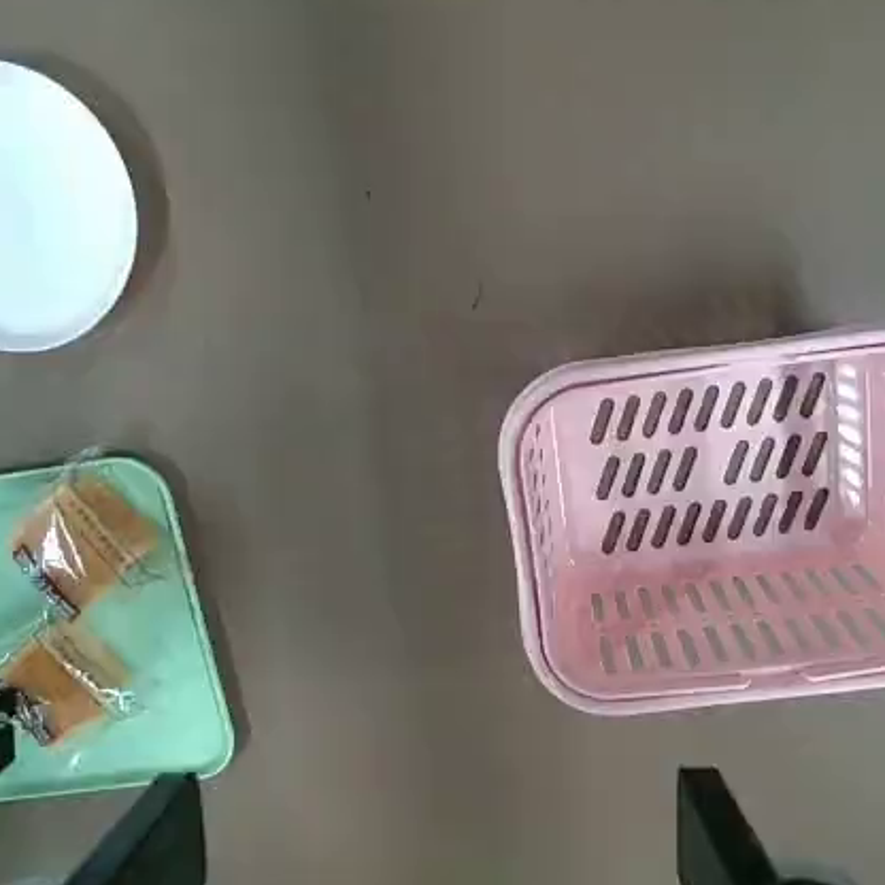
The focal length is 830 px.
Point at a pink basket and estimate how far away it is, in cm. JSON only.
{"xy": [779, 520], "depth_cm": 58.8}
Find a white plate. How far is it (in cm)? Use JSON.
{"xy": [1, 196], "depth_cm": 55.4}
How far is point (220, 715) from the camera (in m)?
0.650
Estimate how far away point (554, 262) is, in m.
0.551
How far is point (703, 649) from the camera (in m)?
0.500
